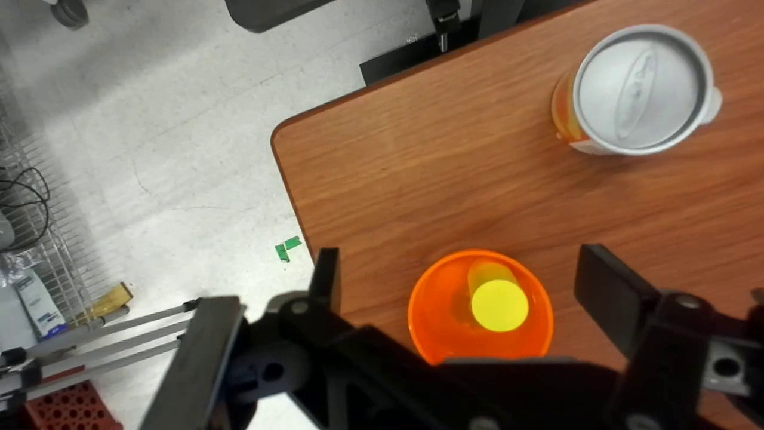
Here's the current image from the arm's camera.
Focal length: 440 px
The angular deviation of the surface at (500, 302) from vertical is 88 deg.
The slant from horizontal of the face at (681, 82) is 16 deg.
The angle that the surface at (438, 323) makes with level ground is 51 deg.
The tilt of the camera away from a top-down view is 12 deg.
